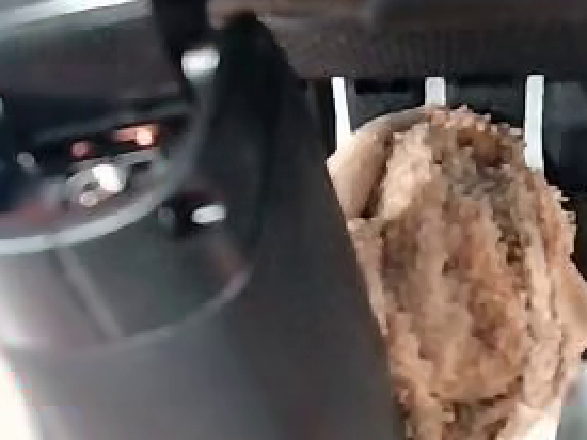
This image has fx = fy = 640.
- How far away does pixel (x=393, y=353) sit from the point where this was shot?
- Its depth is about 10cm.
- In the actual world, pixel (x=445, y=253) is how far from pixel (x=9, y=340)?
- 6cm or so.
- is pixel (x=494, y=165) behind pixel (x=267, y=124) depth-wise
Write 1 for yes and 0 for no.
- 1
